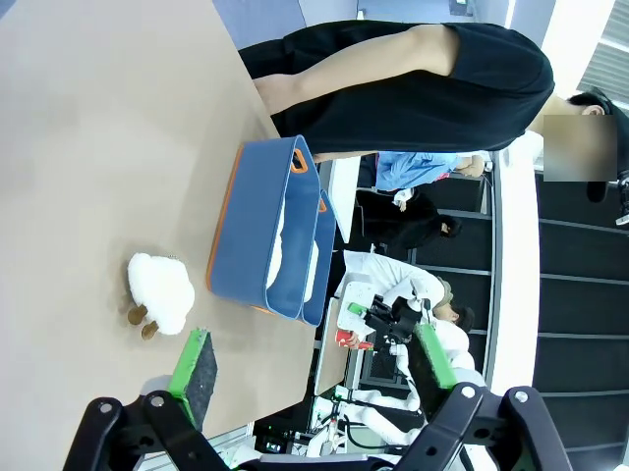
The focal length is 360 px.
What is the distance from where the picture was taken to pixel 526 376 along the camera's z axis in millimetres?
3540

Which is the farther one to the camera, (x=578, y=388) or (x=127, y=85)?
(x=578, y=388)

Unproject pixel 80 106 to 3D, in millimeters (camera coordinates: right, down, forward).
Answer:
(-203, -116, 246)

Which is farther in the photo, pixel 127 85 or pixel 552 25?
pixel 552 25

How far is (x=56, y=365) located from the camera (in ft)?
0.791

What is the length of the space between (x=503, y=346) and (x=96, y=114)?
442.9 centimetres

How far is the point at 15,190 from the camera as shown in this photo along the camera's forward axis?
19.8 centimetres

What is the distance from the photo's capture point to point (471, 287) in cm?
406.1

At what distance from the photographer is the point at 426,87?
65.4cm

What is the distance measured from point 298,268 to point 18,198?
508 mm

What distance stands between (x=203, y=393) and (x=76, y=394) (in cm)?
25.0

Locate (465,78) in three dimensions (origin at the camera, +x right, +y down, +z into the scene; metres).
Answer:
(0.291, -0.312, 0.595)

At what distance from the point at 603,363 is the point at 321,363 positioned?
157.25 inches

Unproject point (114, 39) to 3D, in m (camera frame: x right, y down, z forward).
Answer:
(-0.190, -0.192, 0.263)

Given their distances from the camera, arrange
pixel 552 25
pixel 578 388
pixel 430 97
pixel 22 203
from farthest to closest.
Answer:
pixel 578 388 → pixel 552 25 → pixel 430 97 → pixel 22 203

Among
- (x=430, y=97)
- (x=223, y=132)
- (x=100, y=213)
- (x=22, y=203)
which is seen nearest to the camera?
(x=22, y=203)

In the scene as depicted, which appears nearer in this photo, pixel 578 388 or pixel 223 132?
pixel 223 132

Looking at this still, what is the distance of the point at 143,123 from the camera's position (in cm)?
33.3

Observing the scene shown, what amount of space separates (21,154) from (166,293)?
20.3 centimetres

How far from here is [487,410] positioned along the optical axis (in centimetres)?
9.1

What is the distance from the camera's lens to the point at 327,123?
76.1 centimetres

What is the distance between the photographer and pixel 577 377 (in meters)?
3.351

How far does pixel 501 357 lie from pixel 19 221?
447.9cm
